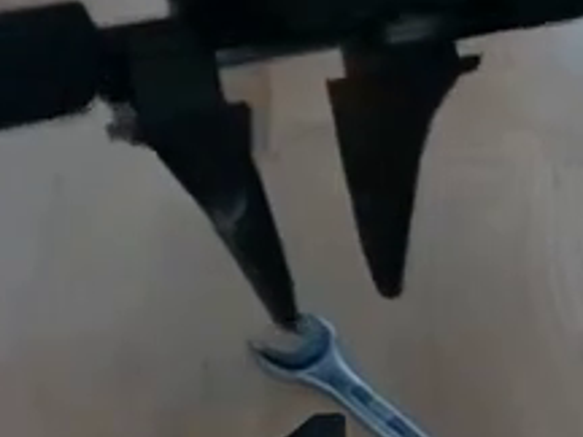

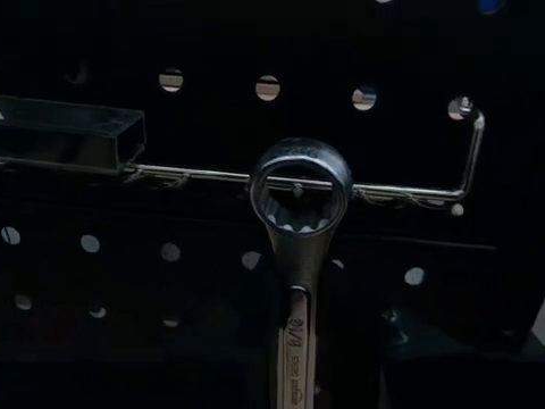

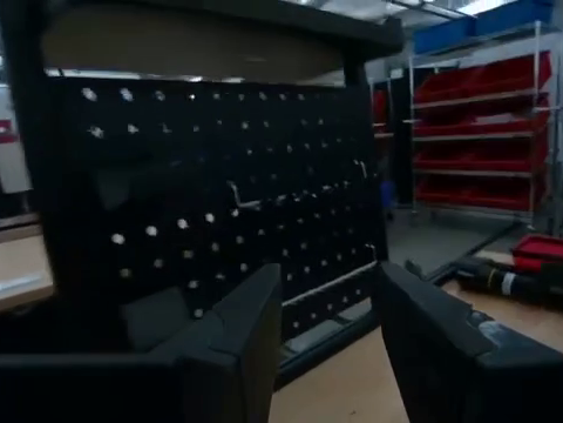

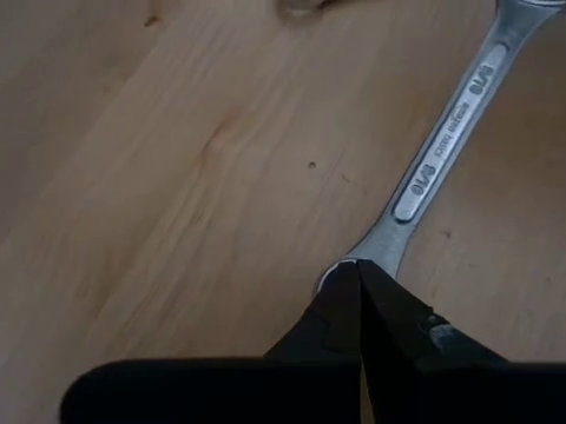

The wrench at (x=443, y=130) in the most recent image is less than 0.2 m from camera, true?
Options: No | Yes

Yes

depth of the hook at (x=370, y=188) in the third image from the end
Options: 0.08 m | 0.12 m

0.12 m

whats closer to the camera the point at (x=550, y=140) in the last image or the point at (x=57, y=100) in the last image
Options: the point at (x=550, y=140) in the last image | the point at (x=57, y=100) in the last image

the point at (x=550, y=140) in the last image

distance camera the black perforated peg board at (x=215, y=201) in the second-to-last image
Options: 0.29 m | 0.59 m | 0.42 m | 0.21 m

0.42 m

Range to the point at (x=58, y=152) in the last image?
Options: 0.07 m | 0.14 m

0.14 m

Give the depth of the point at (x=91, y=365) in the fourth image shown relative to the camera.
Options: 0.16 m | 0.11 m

0.11 m

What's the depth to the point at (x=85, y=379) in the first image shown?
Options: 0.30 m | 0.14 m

0.30 m

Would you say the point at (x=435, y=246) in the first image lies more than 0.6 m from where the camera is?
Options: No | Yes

No

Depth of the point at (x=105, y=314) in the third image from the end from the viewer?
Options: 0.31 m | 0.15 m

0.15 m

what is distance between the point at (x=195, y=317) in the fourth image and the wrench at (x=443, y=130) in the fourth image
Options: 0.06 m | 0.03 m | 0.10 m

0.10 m

